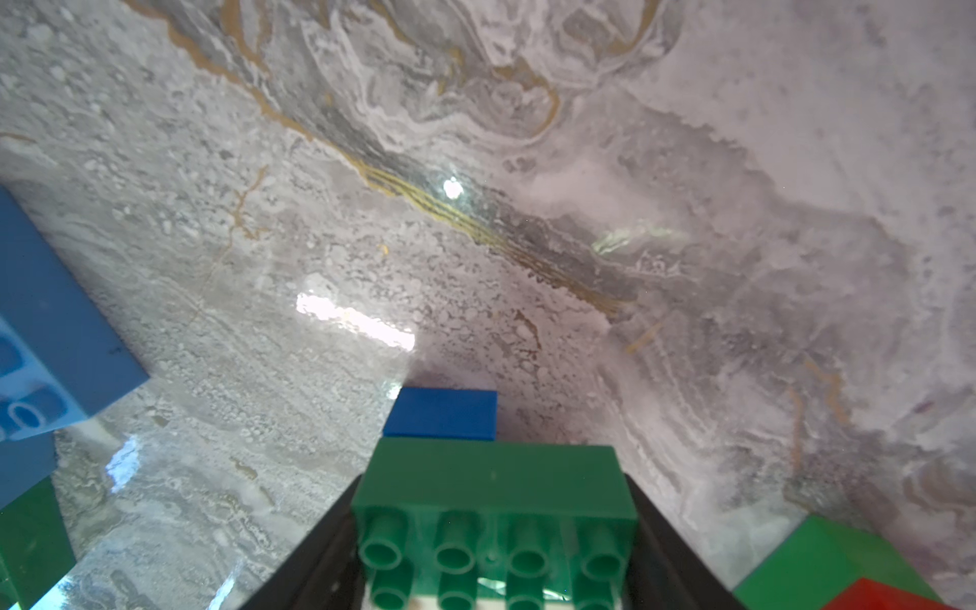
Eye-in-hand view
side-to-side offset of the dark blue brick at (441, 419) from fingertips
Left by 14 mm.
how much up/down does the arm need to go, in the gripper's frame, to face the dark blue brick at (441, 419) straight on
Up by 14 mm.
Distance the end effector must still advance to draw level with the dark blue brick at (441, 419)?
12 mm.
